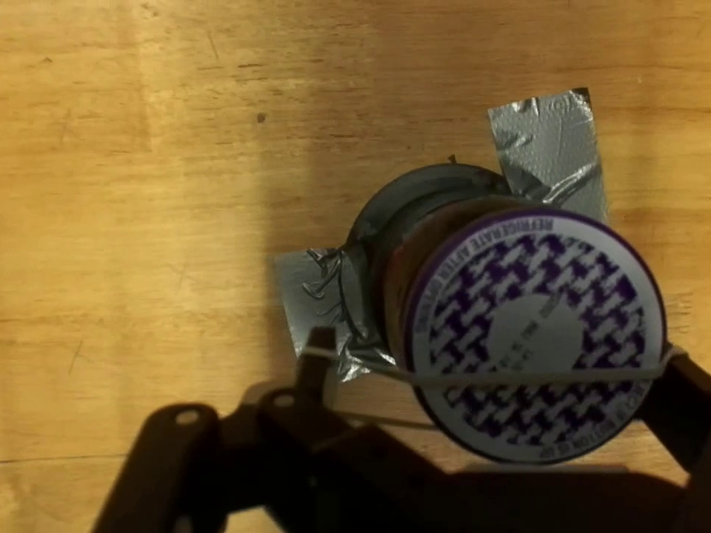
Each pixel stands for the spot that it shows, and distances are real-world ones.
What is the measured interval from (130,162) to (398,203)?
128 millimetres

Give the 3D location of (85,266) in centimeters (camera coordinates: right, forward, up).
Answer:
(-13.0, 26.9, 0.0)

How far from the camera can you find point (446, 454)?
0.284 m

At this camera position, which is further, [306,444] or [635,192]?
[635,192]

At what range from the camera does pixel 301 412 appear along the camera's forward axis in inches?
4.36

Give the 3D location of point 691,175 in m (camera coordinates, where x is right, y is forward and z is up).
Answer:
(0.166, 0.262, 0.045)

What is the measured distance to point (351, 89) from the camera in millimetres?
257

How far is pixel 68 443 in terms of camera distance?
0.280 meters

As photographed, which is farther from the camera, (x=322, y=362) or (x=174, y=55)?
(x=174, y=55)

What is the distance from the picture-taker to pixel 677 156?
10.26 inches

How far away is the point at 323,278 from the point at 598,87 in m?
0.161

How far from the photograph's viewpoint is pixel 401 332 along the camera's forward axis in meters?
0.139

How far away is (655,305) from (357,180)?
0.159 metres

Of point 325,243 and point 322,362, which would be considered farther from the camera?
point 325,243

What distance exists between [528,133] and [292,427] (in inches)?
8.05

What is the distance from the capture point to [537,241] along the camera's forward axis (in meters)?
0.130

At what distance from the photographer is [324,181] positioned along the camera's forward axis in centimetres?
26.3

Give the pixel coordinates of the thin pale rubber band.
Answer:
[532,377]
